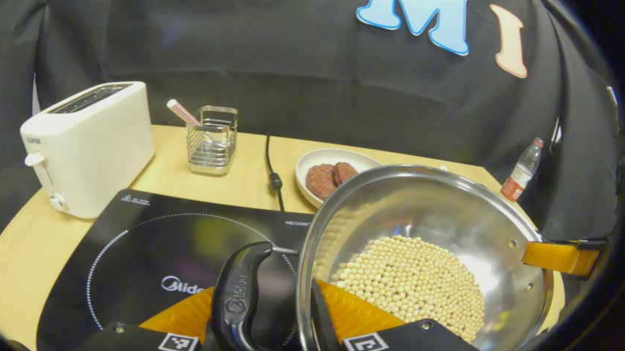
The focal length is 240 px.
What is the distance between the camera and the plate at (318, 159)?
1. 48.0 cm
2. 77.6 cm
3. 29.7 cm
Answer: 1
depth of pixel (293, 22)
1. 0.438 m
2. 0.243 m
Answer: 1
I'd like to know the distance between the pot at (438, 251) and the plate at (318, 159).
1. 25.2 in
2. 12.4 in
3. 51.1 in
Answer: 2
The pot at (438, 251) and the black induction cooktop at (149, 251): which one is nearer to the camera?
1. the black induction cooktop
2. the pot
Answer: 1
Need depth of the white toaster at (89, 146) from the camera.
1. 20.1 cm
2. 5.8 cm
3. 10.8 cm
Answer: 1
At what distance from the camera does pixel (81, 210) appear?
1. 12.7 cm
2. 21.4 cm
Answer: 2
